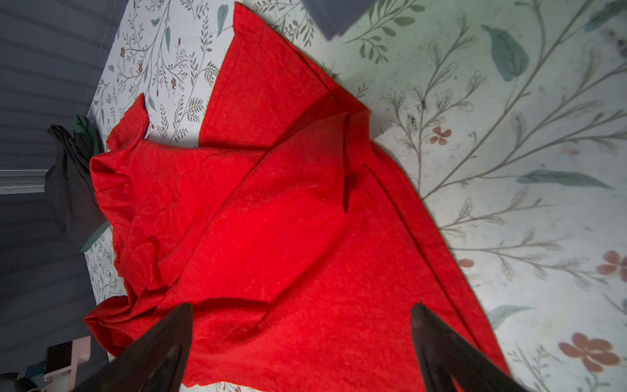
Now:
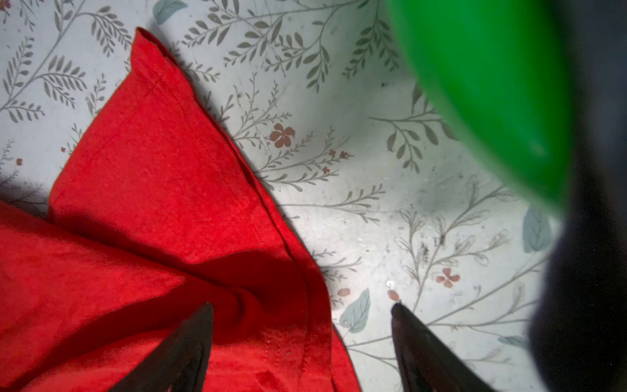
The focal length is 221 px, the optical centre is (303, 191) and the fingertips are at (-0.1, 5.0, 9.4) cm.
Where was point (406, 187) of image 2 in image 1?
[382, 77]
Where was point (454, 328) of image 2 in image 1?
[464, 183]
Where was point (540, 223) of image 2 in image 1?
[510, 49]
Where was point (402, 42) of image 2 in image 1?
out of view
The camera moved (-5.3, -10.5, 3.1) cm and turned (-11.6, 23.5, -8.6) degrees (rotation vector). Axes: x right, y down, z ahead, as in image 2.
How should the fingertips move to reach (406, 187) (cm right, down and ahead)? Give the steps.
Same point in image 1: (382, 77)
Lens distortion: small
With the camera's turn undone = (382, 77) rotated by (11.6, -23.5, 8.6) degrees = (312, 33)
Disparity in y = 33 - 187 = -154 px
Pixels from centre = 33 - 191 = -158 px
Depth = (focal length * move down - pixels from centre * move ahead) / disparity = (221 * (-10.5) - (-158) * 3.1) / (-154) = (-2320.5 - (-489.8)) / (-154) = -1830.7 / (-154) = 11.9 cm
Right of the camera = (x - centre x) * depth / focal length = (406 - 303) * 11.9 / 221 = 5.5 cm
Down from the camera = (y - centre y) * depth / focal length = (187 - 191) * 11.9 / 221 = -0.2 cm
Offset = (right, down, depth) - fingertips = (5.5, -0.2, 11.9) - (-0.1, 5.0, 9.4) = (5.6, -5.2, 2.5) cm
Between the fingers? no
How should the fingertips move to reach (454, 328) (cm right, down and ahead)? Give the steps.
Same point in image 1: (464, 183)
Lens distortion: small
With the camera's turn undone = (464, 183) rotated by (11.6, -23.5, 8.6) degrees = (356, 157)
Disparity in y = 157 - 328 = -171 px
Pixels from centre = 157 - 191 = -34 px
Depth = (focal length * move down - pixels from centre * move ahead) / disparity = (221 * (-10.5) - (-34) * 3.1) / (-171) = (-2320.5 - (-105.4)) / (-171) = -2215.1 / (-171) = 13.0 cm
Right of the camera: about 9.0 cm
Down from the camera: about 7.6 cm
Offset = (right, down, depth) - fingertips = (9.0, 7.6, 13.0) - (-0.1, 5.0, 9.4) = (9.1, 2.6, 3.6) cm
Between the fingers? no
